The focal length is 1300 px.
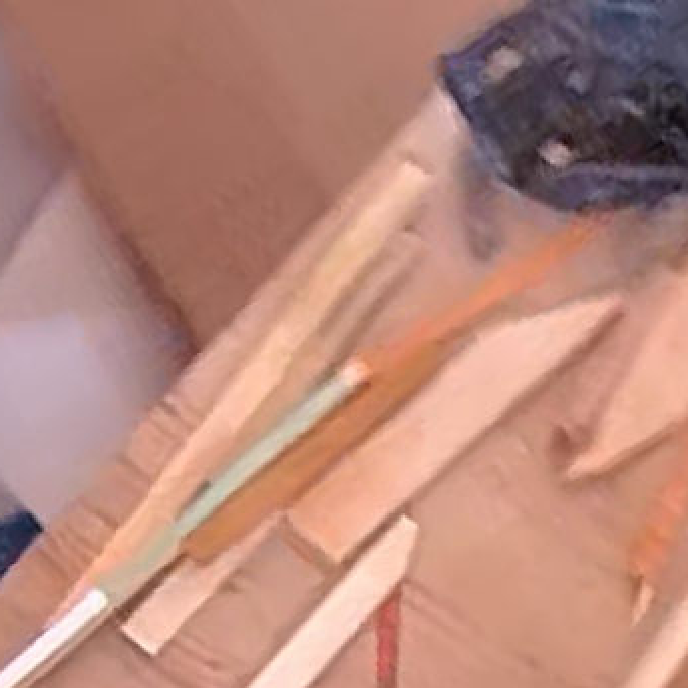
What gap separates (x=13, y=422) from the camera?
5.283 ft

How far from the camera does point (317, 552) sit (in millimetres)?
815

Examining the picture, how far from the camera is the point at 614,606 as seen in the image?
80.6 centimetres

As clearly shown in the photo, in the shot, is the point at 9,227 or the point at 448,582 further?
the point at 9,227

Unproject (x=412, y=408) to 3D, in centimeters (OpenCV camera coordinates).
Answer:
(4.4, 4.3, 86.6)

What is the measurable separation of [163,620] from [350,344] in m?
0.225

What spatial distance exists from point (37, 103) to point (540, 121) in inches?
26.18

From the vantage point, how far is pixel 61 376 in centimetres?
160.6

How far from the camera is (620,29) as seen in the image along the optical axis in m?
0.944

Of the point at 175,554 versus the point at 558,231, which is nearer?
the point at 175,554

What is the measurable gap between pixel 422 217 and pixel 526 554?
0.251m

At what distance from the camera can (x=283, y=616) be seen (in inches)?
31.25

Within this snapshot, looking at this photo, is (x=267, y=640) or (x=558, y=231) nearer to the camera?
(x=267, y=640)

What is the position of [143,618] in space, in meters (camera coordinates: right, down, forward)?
(-0.123, 0.169, 0.786)

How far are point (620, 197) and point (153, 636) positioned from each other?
1.464 ft

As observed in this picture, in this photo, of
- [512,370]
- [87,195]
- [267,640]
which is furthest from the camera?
[87,195]

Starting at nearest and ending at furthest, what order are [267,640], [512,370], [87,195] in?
[267,640]
[512,370]
[87,195]

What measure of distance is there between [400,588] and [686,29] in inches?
17.03

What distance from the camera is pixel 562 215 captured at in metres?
0.943

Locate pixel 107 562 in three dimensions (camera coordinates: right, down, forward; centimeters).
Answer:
(-14.9, 13.8, 80.8)

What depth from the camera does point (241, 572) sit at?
80.6 cm

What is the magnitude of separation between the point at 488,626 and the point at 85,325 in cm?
91.2

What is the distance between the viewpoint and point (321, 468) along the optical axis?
0.840m
